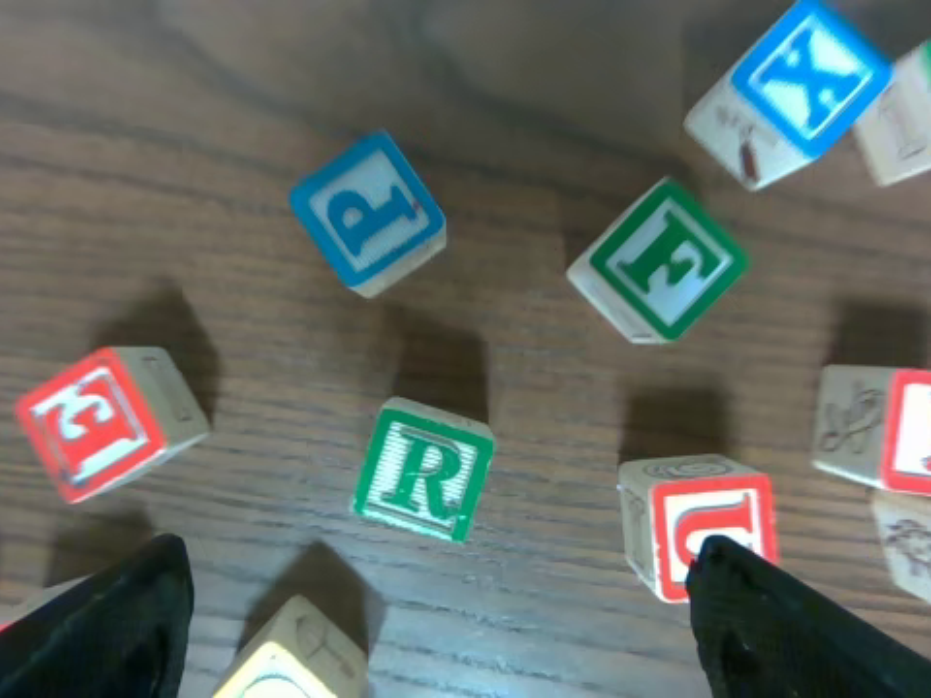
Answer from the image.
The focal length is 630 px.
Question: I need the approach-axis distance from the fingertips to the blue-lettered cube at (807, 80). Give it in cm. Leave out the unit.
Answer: 9.6

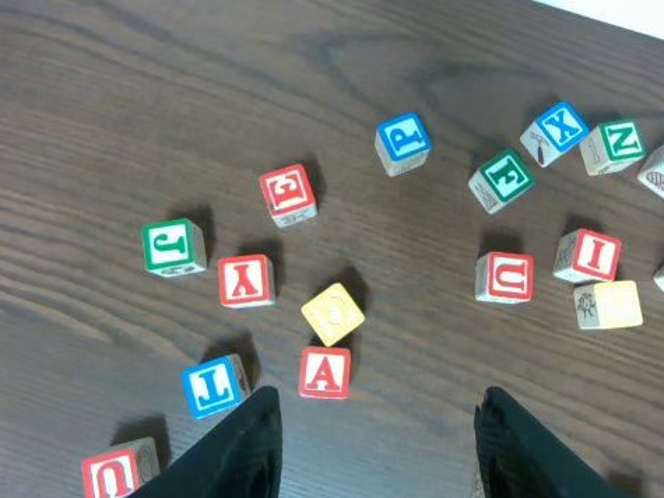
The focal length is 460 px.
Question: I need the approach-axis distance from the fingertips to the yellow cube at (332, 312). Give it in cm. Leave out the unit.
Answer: 17.1

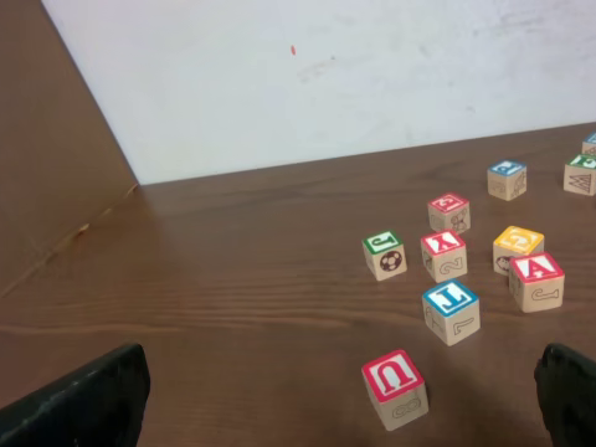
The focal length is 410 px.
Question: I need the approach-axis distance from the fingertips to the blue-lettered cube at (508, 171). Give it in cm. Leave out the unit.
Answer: 33.2

